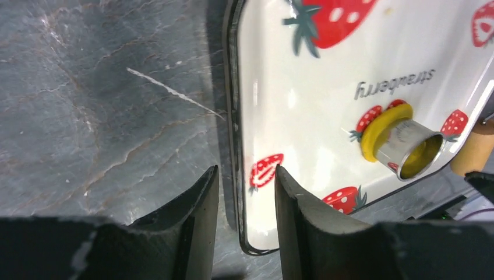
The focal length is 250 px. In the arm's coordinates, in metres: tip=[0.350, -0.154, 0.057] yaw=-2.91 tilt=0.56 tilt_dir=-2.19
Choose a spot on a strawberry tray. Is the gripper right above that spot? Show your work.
Strawberry tray: pixel (333, 59)
Going straight down, the gripper lands at: (221, 137)
Gap right in the image ≈ 0.092 m
Gap up in the image ≈ 0.048 m
Image right, in the arm's axes = (cos(yaw), sin(yaw)) = (cos(-2.91), sin(-2.91)) = (-0.973, -0.230)
Image up, in the arm's axes = (-sin(yaw), cos(yaw)) = (0.230, -0.973)
Move = gap right × image right + gap up × image up = 0.092 × (-0.973, -0.230) + 0.048 × (0.230, -0.973) = (-0.078, -0.068) m
New position = tip + move = (0.350, -0.154) + (-0.078, -0.068) = (0.272, -0.222) m
Distance to move = √((-0.078)² + (-0.068)²) = 0.103 m
Lined up (within 0.02 m)? 0.103 ≥ 0.02, so no
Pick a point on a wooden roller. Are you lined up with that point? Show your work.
Wooden roller: pixel (469, 161)
Going straight down, the gripper lands at: (221, 137)
Gap right in the image ≈ 0.378 m
Gap up in the image ≈ -0.124 m
Image right, in the arm's axes = (cos(yaw), sin(yaw)) = (cos(-2.91), sin(-2.91)) = (-0.973, -0.230)
Image up, in the arm's axes = (-sin(yaw), cos(yaw)) = (0.230, -0.973)
Move = gap right × image right + gap up × image up = 0.378 × (-0.973, -0.230) + (-0.124) × (0.230, -0.973) = (-0.396, 0.034) m
New position = tip + move = (0.350, -0.154) + (-0.396, 0.034) = (-0.046, -0.120) m
Distance to move = √((-0.396)² + 0.034²) = 0.397 m
Lined up (within 0.02 m)? 0.397 ≥ 0.02, so no
